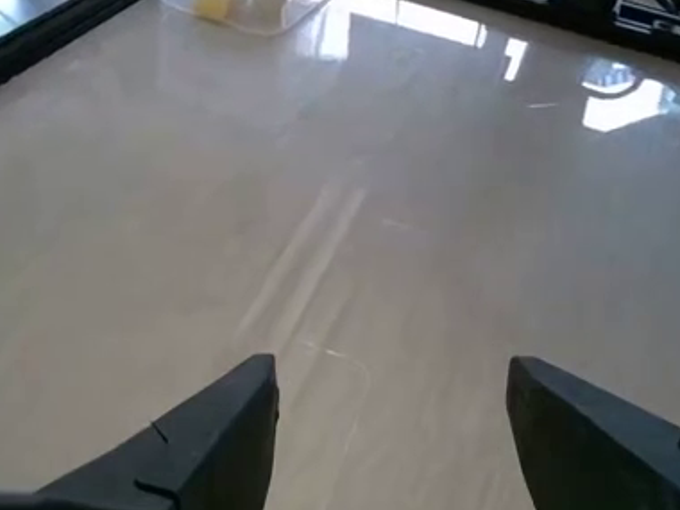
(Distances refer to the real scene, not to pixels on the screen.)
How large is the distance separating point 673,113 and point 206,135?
1.225ft

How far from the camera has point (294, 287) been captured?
1.001 ft

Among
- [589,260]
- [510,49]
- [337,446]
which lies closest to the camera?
[337,446]

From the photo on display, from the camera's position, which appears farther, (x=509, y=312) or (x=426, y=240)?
(x=426, y=240)

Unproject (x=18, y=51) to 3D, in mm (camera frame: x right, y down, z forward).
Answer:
(-226, -143, 406)

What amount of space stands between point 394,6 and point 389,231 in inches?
11.87

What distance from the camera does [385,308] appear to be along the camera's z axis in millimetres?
302

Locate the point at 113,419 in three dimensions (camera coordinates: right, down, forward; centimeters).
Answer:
(-9.7, 7.1, 24.1)

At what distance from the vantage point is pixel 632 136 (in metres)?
0.450

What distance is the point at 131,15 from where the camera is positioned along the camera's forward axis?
0.480 m

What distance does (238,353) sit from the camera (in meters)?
0.272

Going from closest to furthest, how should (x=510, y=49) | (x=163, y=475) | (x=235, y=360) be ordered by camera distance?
(x=163, y=475) < (x=235, y=360) < (x=510, y=49)

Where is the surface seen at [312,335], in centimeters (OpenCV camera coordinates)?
(-1.4, 4.0, 28.5)

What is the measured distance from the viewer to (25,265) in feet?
0.955

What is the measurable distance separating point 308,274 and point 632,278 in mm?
191

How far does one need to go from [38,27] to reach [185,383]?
32.2cm

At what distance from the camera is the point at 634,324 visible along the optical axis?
0.318 meters

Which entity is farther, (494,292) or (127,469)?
(494,292)

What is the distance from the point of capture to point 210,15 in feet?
1.598

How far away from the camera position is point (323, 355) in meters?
0.278

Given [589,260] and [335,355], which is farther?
[589,260]

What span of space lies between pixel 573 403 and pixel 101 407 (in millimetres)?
217

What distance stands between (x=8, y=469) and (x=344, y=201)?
22.5 centimetres
